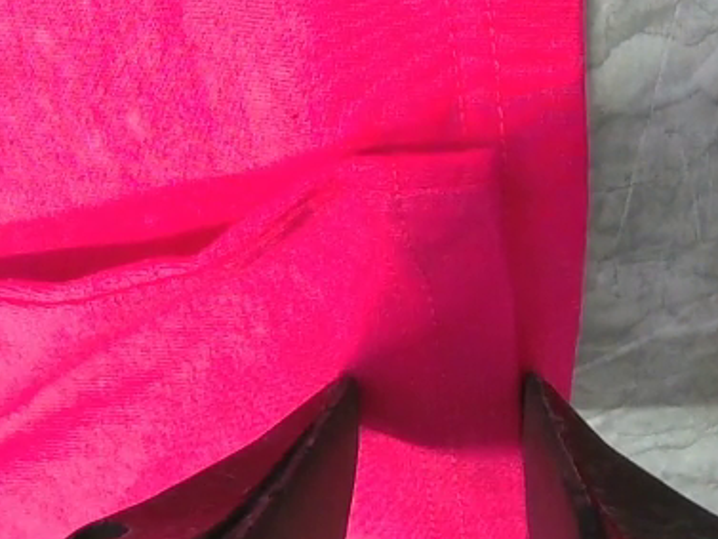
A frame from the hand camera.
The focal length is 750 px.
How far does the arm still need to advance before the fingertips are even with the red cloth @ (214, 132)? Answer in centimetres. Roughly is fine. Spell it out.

Two centimetres

